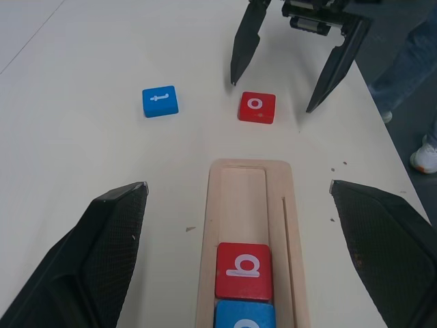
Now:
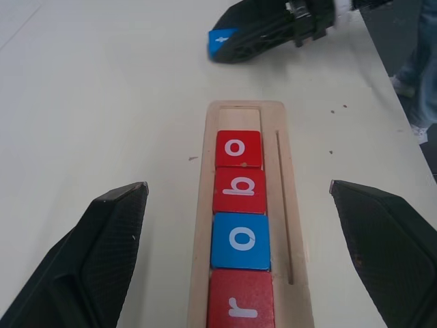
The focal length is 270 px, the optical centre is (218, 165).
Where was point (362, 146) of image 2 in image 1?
[316, 168]
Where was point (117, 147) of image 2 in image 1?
[85, 178]
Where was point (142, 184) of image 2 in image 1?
on the gripper
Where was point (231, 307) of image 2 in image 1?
out of view
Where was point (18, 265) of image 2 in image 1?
out of view
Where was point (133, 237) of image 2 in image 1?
on the gripper
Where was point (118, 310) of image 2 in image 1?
on the gripper
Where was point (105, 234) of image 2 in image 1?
on the gripper
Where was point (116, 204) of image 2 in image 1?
on the gripper
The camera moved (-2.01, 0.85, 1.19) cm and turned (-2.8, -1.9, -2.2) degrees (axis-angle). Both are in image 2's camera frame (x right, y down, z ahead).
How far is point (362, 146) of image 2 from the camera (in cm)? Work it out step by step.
In image 1: (316, 168)
Lens distortion: small
Corrected for the turn = (316, 168) rotated by (2.8, 1.9, 2.2) degrees = (326, 159)
Parallax in x = 326 - 362 = -36 px
Pixels from centre = 326 - 218 = 108 px
Depth = (focal length * move right - pixels from centre * move ahead) / parallax = (270 * (-2.01) - 108 * 1.19) / (-36) = (-542.7 - 128.52) / (-36) = -671.22 / (-36) = 18.6 cm
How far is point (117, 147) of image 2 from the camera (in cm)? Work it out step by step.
In image 1: (85, 178)
Lens distortion: small
Corrected for the turn = (85, 178) rotated by (2.8, 1.9, 2.2) degrees = (96, 160)
Parallax in x = 96 - 117 = -21 px
Pixels from centre = 96 - 218 = -122 px
Depth = (focal length * move right - pixels from centre * move ahead) / parallax = (270 * (-2.01) - (-122) * 1.19) / (-21) = (-542.7 - (-145.18)) / (-21) = -397.52 / (-21) = 18.9 cm
